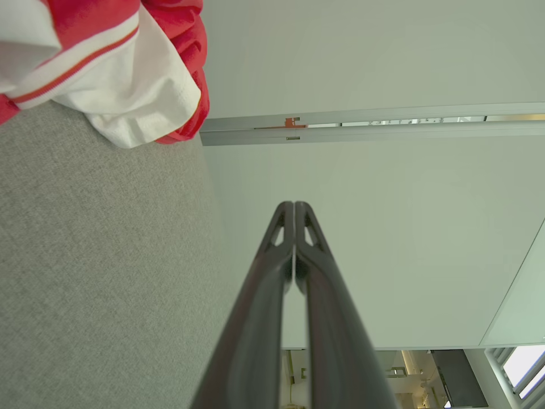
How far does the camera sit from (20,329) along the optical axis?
144 mm

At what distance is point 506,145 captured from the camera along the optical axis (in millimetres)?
651

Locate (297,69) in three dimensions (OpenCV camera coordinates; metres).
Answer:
(0.059, -0.308, 0.614)

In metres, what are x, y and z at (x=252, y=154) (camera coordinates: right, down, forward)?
(-0.051, -0.135, 0.744)

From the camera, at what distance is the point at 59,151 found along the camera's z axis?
16.6cm

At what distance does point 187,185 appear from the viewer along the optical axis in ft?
1.098

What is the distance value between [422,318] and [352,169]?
2.398 ft

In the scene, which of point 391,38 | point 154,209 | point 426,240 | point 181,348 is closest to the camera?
point 154,209

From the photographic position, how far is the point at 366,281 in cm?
96.6

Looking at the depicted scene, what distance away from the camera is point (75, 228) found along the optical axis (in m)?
0.177

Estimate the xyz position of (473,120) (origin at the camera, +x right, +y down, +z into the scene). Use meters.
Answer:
(0.484, -0.204, 0.627)

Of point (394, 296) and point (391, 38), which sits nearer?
point (391, 38)

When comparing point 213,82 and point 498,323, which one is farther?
point 498,323

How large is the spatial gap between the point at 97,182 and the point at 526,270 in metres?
1.214

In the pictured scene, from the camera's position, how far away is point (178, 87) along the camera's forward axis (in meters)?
0.191

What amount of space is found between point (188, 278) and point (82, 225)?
0.547 feet

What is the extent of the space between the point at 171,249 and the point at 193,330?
0.380 feet

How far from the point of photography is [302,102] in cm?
65.3

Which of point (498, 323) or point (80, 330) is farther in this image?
point (498, 323)

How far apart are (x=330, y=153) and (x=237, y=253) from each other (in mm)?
462

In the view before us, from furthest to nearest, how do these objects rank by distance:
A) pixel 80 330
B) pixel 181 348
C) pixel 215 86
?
pixel 215 86 → pixel 181 348 → pixel 80 330

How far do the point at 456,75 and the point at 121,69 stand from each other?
0.680 meters

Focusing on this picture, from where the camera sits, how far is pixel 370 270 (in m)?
0.933
